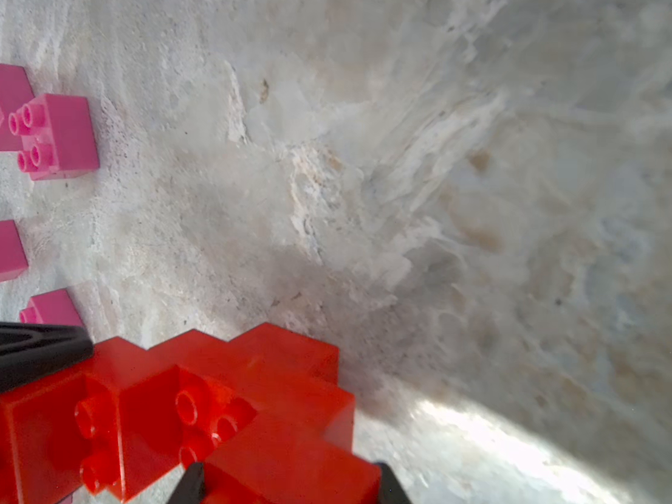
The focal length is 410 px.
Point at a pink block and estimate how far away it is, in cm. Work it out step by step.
Pixel: (51, 125)
Edge pixels: (22, 142), (92, 129)
Span in the image = √((92 − 22)² + (142 − 129)²) = 71 px
Actual span ≈ 3.3 cm
Distance from the camera = focal length × actual span / span in the image = 410 × 3.3 / 71 = 19.1 cm
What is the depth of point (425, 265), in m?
0.109
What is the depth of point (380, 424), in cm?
12.6
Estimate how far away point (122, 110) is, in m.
0.176
